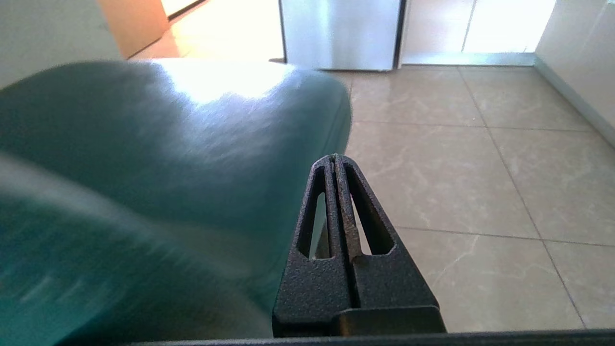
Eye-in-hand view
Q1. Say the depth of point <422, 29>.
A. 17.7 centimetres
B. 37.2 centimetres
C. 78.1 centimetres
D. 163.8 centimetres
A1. D.

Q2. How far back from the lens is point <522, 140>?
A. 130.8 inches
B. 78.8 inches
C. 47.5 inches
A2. C.

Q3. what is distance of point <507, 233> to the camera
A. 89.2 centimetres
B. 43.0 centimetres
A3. A.

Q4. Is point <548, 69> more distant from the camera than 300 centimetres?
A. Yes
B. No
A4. B.

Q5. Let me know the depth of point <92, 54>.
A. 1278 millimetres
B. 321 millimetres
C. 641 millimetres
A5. C.

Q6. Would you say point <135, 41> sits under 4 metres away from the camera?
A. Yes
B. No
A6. A.

